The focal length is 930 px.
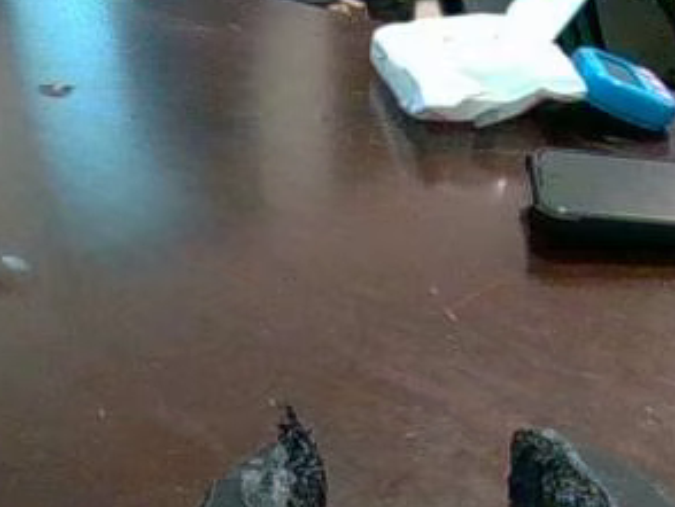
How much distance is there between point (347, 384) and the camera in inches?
12.33

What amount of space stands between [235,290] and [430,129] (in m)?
0.213

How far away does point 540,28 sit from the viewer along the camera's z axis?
555 millimetres

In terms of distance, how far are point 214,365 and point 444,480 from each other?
99mm

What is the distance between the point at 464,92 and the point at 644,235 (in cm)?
15.9

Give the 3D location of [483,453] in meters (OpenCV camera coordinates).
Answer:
(0.044, 0.060, 0.277)

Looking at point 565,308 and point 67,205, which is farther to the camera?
point 67,205

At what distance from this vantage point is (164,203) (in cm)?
45.4

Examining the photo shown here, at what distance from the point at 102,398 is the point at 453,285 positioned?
5.85 inches

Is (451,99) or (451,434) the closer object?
(451,434)

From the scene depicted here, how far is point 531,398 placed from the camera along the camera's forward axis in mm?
303

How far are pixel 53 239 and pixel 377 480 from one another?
21.9cm

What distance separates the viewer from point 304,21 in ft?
2.513

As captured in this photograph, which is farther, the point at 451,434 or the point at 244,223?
the point at 244,223

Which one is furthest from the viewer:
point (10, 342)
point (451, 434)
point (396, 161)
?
point (396, 161)

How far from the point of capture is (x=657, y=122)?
0.529 metres

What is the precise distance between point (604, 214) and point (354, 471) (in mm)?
190

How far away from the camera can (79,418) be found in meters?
0.296

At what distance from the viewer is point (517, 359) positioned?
32.5 centimetres

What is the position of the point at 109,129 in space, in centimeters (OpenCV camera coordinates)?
(-13.0, -7.0, 54.0)

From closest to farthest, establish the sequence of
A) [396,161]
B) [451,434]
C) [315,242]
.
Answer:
1. [451,434]
2. [315,242]
3. [396,161]

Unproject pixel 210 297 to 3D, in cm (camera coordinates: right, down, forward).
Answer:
(-5.1, 1.8, 37.3)

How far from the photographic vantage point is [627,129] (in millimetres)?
543
